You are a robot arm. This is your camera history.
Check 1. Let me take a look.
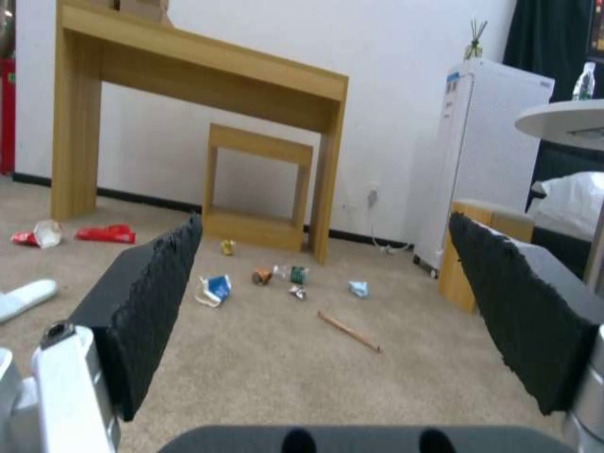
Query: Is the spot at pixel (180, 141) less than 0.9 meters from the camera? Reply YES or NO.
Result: NO.
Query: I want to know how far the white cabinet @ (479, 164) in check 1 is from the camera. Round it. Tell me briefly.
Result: Roughly 1.8 meters.
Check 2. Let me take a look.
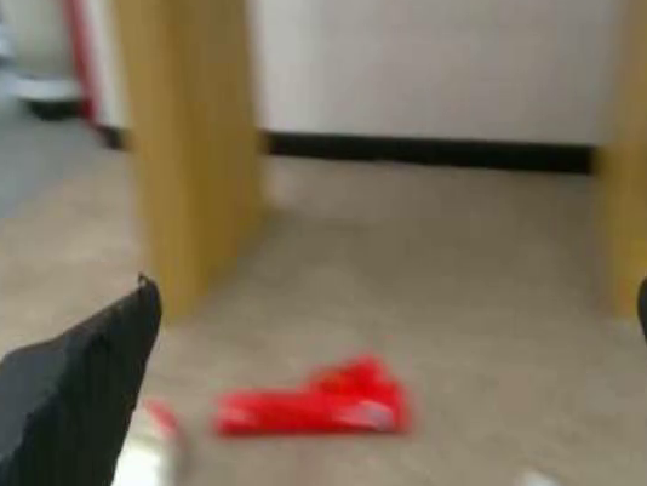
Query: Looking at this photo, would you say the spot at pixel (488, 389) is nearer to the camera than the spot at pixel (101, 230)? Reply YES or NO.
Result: YES.
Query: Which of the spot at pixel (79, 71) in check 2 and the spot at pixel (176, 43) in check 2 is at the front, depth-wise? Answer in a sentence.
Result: The spot at pixel (176, 43) in check 2 is in front.
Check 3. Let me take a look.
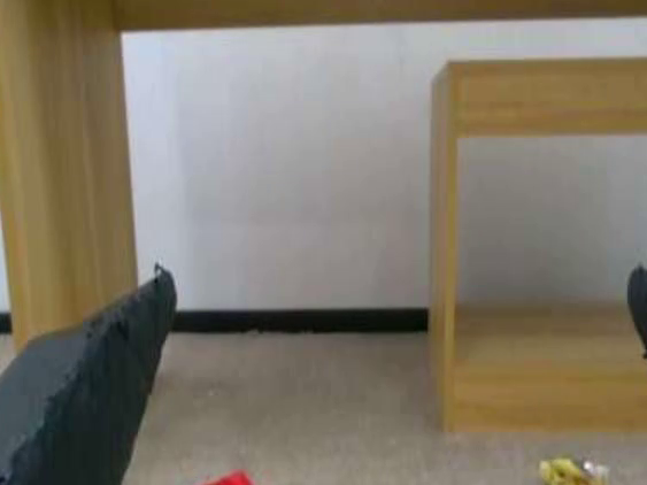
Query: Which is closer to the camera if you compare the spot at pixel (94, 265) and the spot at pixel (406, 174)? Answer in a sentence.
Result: That would be the spot at pixel (94, 265).
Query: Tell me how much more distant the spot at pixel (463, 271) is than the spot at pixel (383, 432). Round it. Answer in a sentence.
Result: That's about 0.4 meters.
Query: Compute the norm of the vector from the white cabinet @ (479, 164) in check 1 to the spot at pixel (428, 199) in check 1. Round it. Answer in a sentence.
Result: The distance is about 0.4 meters.
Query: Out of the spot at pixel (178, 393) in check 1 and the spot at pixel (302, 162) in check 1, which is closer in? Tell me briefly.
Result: Closer: the spot at pixel (178, 393) in check 1
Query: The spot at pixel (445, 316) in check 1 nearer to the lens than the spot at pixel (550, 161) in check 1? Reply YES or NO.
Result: YES.
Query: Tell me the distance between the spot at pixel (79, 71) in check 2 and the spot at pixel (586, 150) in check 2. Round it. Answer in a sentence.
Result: My estimate is 1.4 meters.
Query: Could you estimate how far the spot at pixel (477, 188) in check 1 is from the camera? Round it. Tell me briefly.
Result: 1.8 meters or so.
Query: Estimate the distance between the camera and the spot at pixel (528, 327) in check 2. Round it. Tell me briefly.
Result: Depth: 0.8 meters.
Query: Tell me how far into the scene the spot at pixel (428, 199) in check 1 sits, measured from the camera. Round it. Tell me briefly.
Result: Close to 2.0 meters.
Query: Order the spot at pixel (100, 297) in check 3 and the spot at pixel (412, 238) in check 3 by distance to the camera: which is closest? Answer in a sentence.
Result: It's the spot at pixel (100, 297) in check 3.
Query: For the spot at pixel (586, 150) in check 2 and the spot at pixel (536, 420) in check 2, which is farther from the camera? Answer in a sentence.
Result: The spot at pixel (586, 150) in check 2 is the more distant one.
